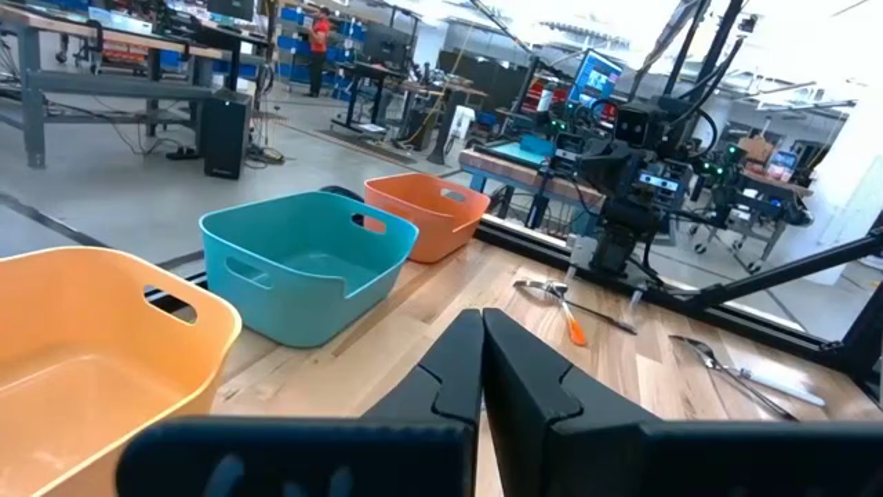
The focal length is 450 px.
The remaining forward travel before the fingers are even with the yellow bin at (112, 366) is 16 centimeters.
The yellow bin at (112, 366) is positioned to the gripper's left.
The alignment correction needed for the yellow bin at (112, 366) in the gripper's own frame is 24 centimeters to the left and 12 centimeters down.
